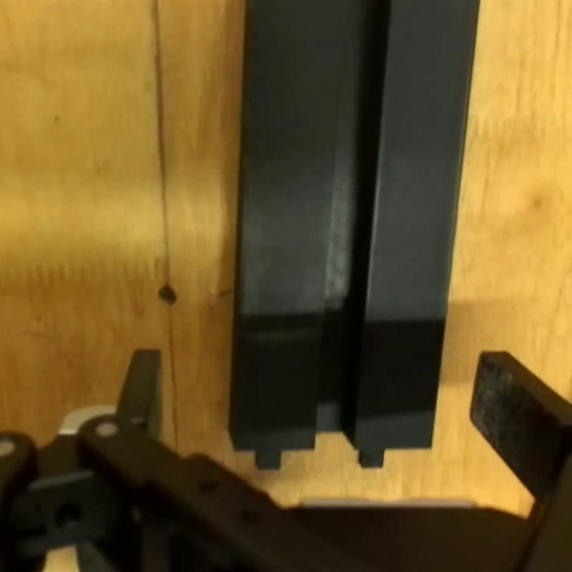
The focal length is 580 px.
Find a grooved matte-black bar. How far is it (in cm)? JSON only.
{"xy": [432, 25], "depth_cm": 15.8}
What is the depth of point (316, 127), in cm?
16.2
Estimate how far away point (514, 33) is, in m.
0.178
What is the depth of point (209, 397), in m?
0.190
